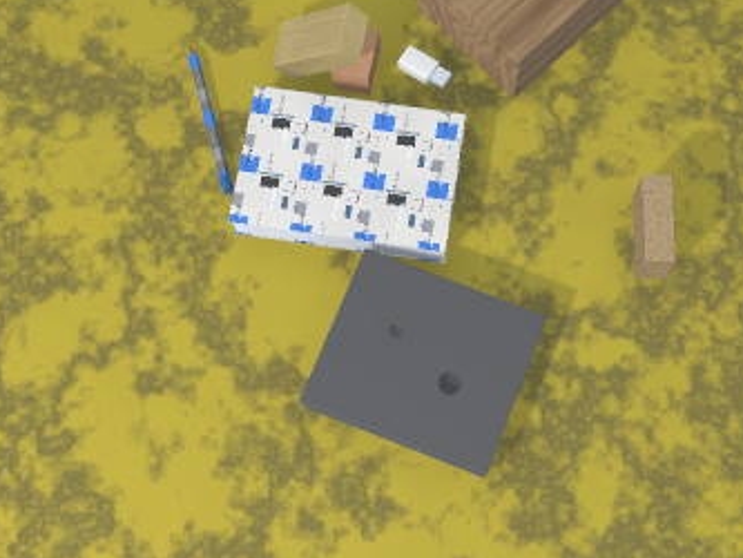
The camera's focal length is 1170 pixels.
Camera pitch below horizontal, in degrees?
73
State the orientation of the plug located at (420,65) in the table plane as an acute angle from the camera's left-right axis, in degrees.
34
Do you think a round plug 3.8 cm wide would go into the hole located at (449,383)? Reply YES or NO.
NO
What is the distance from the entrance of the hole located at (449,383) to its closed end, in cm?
0.8
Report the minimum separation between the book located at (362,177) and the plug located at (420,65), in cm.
3.1
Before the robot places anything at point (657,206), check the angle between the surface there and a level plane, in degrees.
1
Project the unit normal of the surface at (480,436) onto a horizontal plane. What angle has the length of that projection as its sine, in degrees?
0
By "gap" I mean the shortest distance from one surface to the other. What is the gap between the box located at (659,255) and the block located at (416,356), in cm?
8.6
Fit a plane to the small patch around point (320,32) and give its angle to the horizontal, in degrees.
40
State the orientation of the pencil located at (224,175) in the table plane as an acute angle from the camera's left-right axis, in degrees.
75
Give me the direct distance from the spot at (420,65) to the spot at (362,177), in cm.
11.8
